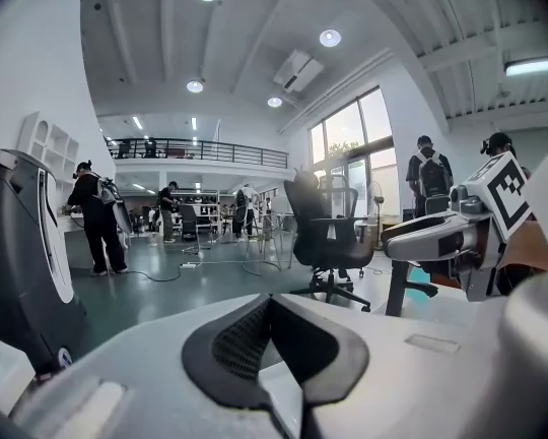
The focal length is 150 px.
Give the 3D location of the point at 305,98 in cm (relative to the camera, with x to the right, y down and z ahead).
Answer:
(124.7, -460.2, 491.5)

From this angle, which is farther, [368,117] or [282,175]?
[282,175]

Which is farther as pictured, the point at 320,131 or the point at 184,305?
the point at 320,131

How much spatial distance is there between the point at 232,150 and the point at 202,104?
219.1cm

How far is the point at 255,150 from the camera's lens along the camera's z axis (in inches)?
244.54

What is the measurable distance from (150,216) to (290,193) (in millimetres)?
6253

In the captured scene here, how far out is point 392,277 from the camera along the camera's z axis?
31.1 centimetres

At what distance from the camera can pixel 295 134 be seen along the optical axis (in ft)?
20.693

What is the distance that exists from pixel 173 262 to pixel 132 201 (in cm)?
551.7

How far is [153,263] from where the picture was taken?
1.948 m

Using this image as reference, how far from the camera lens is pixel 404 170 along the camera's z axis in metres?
2.732

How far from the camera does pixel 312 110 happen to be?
4.773m

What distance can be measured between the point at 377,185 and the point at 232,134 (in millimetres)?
5523

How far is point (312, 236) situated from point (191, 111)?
6.412m

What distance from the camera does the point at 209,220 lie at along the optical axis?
5.288 meters

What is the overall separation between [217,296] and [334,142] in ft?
18.198

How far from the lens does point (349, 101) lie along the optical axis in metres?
3.921

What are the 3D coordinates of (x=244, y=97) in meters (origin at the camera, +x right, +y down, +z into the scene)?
(-1.146, -4.875, 5.105)

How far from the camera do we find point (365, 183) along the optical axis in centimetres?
403.6

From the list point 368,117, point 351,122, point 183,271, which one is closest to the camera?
point 183,271

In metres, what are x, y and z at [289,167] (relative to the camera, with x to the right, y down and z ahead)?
(0.733, -2.413, 6.874)

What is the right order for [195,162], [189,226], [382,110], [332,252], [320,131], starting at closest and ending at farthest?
1. [332,252]
2. [189,226]
3. [382,110]
4. [195,162]
5. [320,131]
